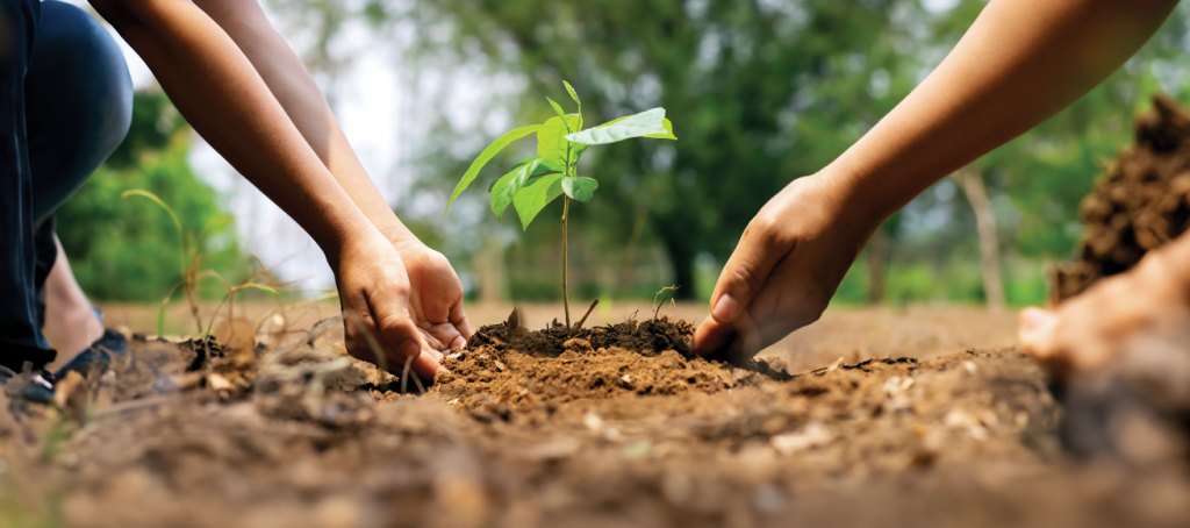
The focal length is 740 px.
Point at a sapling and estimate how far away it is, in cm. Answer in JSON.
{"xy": [557, 166], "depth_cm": 63.3}
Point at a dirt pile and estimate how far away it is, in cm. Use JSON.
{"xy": [583, 368], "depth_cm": 56.8}
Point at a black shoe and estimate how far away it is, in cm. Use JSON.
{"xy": [97, 355], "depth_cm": 71.6}
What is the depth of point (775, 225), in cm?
59.4
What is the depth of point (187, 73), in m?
0.594
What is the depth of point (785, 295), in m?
0.620
